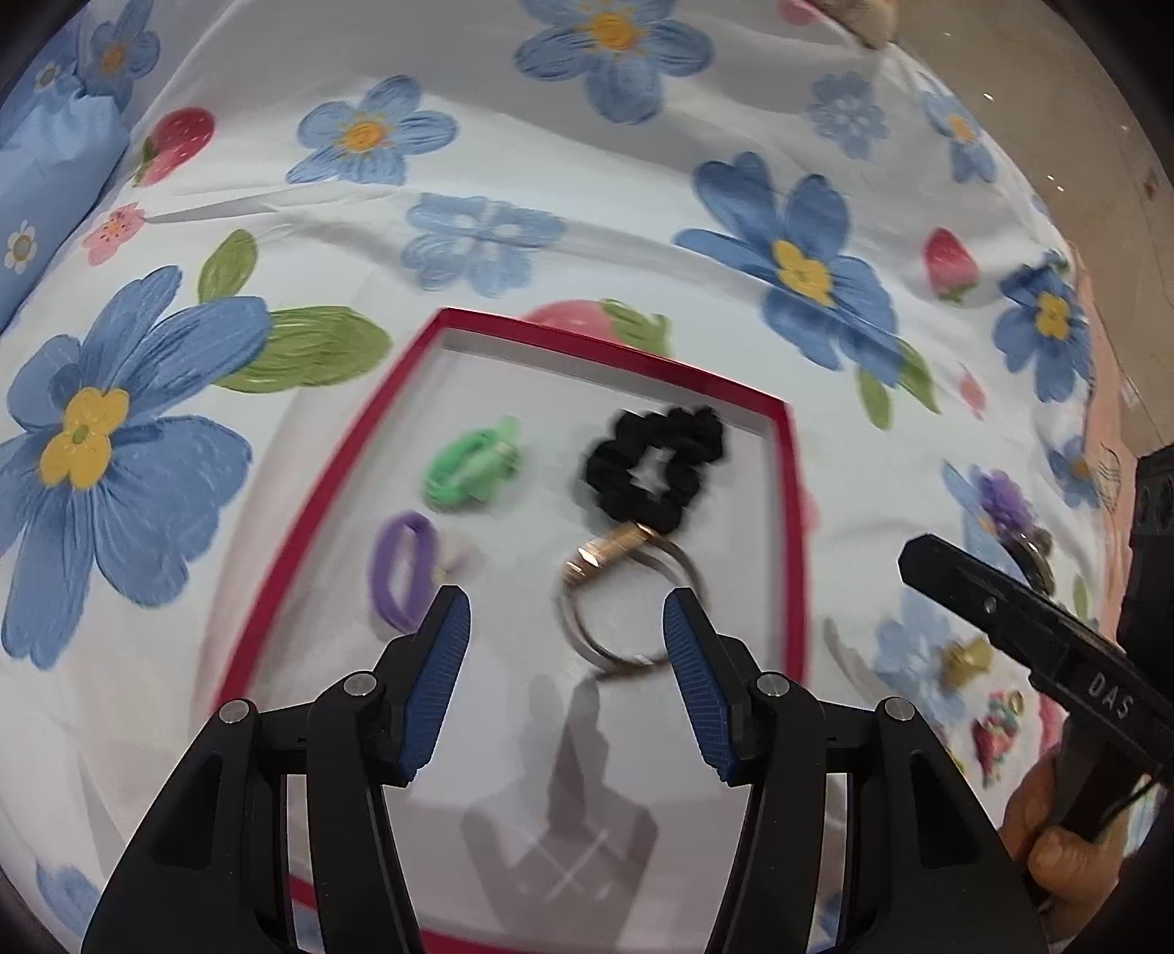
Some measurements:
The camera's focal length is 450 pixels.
Compute the position of the green clip relative to the camera in inches. Axis convention: x right, y down, z forward.
(-1.7, -0.2, 7.7)

Report the vector from the camera to the black scrunchie as three numbers in inches, with axes x right, y down, z forward.
(2.5, -0.9, 8.5)

